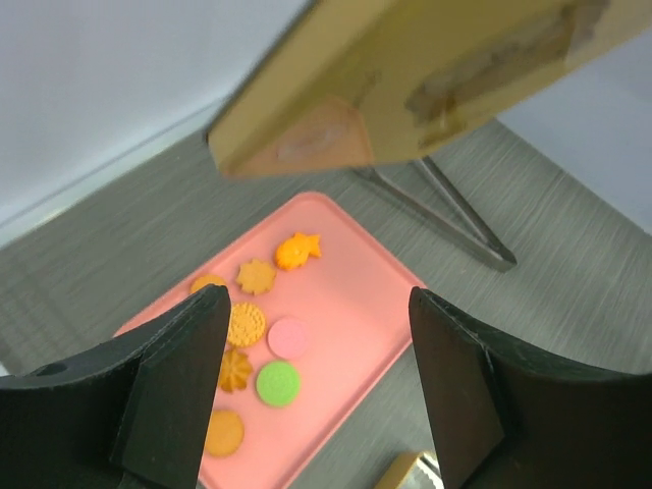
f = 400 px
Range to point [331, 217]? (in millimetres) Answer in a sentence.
Point [331, 217] sits 509mm from the camera.
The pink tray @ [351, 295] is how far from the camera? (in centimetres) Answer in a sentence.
Looking through the camera, the pink tray @ [351, 295] is about 46.7cm away.
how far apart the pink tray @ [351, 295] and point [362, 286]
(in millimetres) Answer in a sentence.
Going straight from the pink tray @ [351, 295] to point [362, 286] covers 18mm.
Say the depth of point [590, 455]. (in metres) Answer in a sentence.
Looking through the camera, point [590, 455] is about 0.055m away.
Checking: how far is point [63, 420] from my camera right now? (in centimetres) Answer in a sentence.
The camera sees point [63, 420] at a depth of 5.5cm.
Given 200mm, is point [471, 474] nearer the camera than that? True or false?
true
